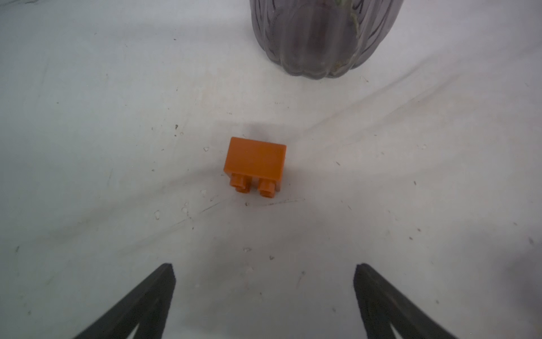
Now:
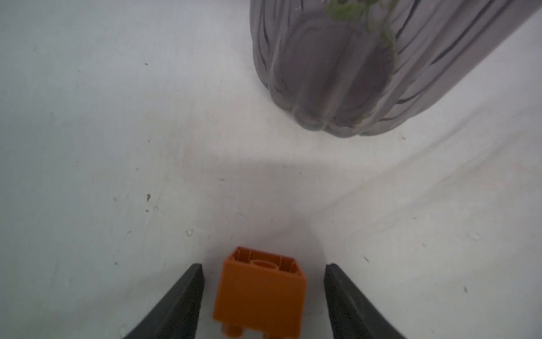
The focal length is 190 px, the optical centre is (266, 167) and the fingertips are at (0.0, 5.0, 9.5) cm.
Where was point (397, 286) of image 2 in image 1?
[361, 181]
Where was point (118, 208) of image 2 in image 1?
[154, 134]
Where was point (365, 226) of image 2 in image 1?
[337, 141]
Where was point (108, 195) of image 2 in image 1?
[147, 126]
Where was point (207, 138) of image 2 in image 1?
[219, 86]
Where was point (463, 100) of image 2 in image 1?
[414, 53]
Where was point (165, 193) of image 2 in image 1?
[188, 124]
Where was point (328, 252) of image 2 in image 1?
[309, 159]
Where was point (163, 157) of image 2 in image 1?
[186, 100]
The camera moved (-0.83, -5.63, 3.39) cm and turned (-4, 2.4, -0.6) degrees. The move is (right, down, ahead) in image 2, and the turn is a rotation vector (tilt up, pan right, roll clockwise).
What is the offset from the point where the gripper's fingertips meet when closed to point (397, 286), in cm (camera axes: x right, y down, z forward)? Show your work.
Match in image 1: (361, 181)
Lens distortion: small
With the camera's turn undone = (361, 181) rotated by (4, -2.4, 0.6) degrees = (351, 168)
Parallax in y = 168 − 286 = -118 px
Pixels from centre = 168 − 167 = 1 px
Depth = (focal length × move down − pixels from centre × move ahead) ÷ parallax = (190 × (-5.63) − 1 × 3.39) ÷ (-118) = (-1069.7 − 3.39) ÷ (-118) = -1073.09 ÷ (-118) = 9.1 cm
Right of the camera ≈ 6.3 cm
Down from the camera ≈ 5.3 cm
From the fingertips = (right, down, depth) − fingertips = (6.3, 5.3, 9.1) − (0.0, 5.0, 9.5) = (6.3, 0.3, -0.4) cm
Would closing now pinch that exact spot? no
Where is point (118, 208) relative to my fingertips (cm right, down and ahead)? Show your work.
Match in image 1: (154, 134)
Lens distortion: small
With the camera's turn undone = (154, 134) rotated by (4, -2.4, 0.6) degrees = (142, 118)
Parallax in y = 118 − 208 = -90 px
Pixels from centre = 118 − 167 = -49 px
Depth = (focal length × move down − pixels from centre × move ahead) ÷ parallax = (190 × (-5.63) − (-49) × 3.39) ÷ (-90) = (-1069.7 − (-166.11)) ÷ (-90) = -903.59 ÷ (-90) = 10.0 cm
Right of the camera ≈ -7.8 cm
Down from the camera ≈ 2.0 cm
From the fingertips = (right, down, depth) − fingertips = (-7.8, 2.0, 10.0) − (0.0, 5.0, 9.5) = (-7.8, -3.0, 0.5) cm
Would closing now pinch that exact spot? no
